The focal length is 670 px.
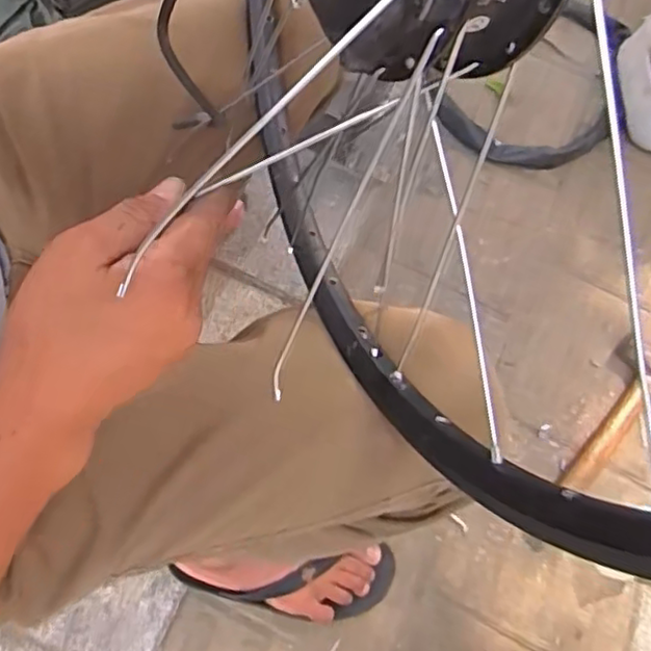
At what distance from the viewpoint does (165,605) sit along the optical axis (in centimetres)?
81.0

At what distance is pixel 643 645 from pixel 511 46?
82.5cm

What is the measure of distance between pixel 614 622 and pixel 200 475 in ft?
2.184

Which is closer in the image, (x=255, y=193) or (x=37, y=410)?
(x=37, y=410)

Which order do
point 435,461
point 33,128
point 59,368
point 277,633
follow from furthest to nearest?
point 277,633
point 33,128
point 435,461
point 59,368

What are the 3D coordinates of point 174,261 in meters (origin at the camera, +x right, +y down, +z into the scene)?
(-0.075, -0.032, 0.324)

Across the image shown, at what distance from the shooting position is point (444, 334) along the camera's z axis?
481 millimetres

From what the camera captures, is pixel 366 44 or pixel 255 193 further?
pixel 255 193

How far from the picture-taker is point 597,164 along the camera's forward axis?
1.055 m

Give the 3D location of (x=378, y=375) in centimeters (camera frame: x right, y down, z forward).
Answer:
(3.2, 2.9, 43.6)

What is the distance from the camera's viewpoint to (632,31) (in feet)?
3.707

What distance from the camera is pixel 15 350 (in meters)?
0.310

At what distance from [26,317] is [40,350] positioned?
0.017 m

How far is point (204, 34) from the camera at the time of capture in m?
0.532

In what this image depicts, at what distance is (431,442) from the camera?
389 millimetres

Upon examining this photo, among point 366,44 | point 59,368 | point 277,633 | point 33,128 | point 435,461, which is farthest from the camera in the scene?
point 277,633

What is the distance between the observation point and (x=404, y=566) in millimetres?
887

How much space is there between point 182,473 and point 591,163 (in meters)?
0.872

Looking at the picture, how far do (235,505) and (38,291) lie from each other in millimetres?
190

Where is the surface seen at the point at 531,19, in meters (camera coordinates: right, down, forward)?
(0.084, -0.125, 0.267)

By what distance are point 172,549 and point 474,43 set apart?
34.4 centimetres

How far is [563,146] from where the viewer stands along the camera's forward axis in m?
1.058

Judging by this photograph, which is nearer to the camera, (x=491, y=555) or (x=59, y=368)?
(x=59, y=368)
